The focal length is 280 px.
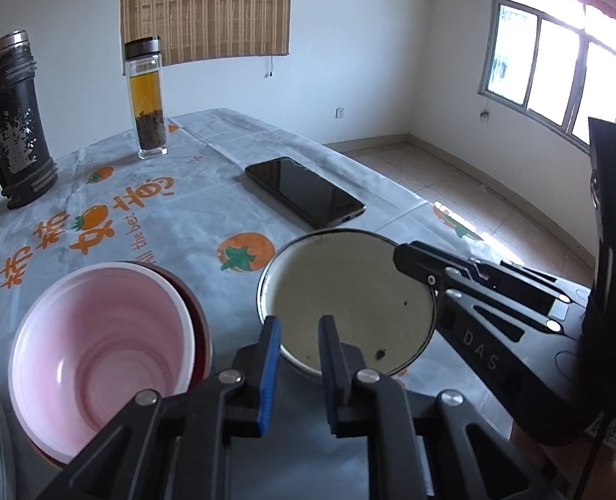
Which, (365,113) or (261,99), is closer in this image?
(261,99)

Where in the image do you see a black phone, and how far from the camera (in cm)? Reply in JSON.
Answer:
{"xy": [305, 193], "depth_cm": 31.8}

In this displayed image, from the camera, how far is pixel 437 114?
2.662 m

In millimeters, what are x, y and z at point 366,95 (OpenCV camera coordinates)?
(584, -1513, 2341)

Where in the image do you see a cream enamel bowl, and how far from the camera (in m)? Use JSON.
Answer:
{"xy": [347, 303], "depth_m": 0.176}

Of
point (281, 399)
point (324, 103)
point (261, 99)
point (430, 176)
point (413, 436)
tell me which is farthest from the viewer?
point (430, 176)

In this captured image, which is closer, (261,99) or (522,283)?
(522,283)

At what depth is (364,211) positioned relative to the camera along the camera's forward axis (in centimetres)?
31.2

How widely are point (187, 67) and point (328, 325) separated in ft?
6.151

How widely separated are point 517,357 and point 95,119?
6.268 feet

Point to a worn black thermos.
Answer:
[15,123]

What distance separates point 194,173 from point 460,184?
271.3 centimetres

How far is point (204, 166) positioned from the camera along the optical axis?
1.226 feet

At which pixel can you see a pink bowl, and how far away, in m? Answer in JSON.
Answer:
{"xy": [100, 343], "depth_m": 0.132}

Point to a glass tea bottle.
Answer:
(147, 101)

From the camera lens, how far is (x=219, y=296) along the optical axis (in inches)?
8.02

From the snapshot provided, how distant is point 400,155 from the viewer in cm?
275.7

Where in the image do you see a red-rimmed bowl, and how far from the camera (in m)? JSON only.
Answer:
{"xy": [198, 313], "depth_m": 0.123}

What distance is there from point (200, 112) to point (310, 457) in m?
0.778

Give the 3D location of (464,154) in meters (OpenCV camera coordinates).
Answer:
(1.778, -1.083, 2.613)

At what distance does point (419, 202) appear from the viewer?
34.4 centimetres

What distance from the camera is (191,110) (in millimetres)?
1538

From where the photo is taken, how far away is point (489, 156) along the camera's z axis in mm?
2379
